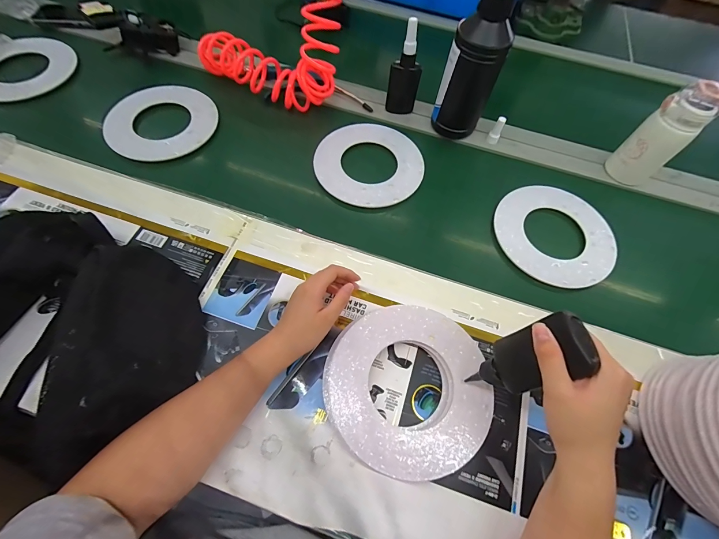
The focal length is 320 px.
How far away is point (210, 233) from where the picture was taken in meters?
0.504

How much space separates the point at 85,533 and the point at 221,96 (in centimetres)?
66.5

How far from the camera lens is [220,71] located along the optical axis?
0.601 meters

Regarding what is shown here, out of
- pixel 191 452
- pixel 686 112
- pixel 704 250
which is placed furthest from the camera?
pixel 704 250

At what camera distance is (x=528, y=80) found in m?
0.982

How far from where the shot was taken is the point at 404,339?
0.413 m

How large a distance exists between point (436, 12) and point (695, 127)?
2.135 feet

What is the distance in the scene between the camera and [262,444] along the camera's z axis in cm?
37.9

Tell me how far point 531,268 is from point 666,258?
59.1cm

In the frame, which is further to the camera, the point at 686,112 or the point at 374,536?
the point at 686,112

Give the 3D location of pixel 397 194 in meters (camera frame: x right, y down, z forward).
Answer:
(0.065, -0.128, 0.551)

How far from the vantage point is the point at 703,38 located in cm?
101.7

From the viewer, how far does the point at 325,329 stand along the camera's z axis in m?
0.394

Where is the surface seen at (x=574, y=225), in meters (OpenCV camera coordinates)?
(0.361, -0.073, 0.542)

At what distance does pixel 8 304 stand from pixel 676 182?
1.087 m

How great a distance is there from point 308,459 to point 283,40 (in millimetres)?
1326

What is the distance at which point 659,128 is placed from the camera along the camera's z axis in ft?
1.694

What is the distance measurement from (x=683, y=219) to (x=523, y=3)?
2.162 ft

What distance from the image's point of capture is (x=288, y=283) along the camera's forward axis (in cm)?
47.1

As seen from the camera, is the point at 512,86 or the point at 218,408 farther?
the point at 512,86

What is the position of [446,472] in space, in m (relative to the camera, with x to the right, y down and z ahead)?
(0.094, 0.221, 0.351)

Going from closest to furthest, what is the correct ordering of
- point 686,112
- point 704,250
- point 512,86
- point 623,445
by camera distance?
point 623,445
point 686,112
point 704,250
point 512,86
